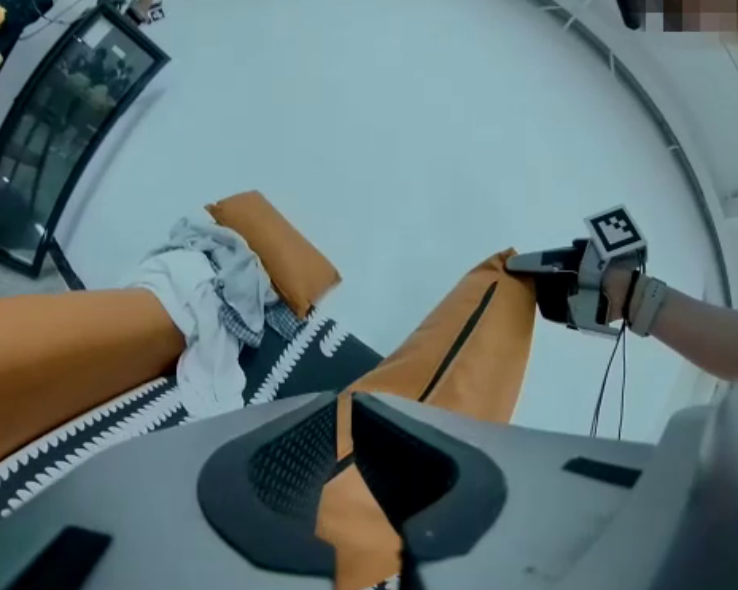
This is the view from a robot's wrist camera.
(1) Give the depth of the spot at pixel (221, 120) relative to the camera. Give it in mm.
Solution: 597 mm.
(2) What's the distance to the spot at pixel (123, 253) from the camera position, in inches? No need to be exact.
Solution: 23 in.
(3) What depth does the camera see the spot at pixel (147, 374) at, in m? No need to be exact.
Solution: 0.35 m.
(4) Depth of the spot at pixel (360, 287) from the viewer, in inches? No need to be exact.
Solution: 27 in.
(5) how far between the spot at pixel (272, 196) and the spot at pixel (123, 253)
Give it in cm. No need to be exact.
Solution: 60 cm.
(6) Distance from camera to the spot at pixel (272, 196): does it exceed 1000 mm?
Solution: No.
